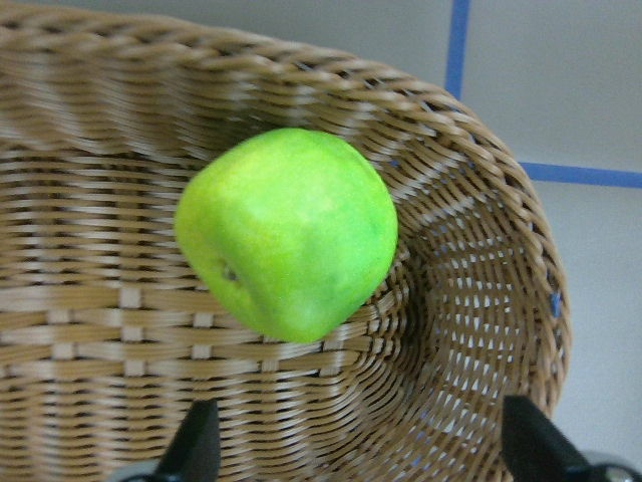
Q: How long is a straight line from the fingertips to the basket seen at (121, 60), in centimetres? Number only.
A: 14.4
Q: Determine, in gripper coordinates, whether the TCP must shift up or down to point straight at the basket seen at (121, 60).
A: up
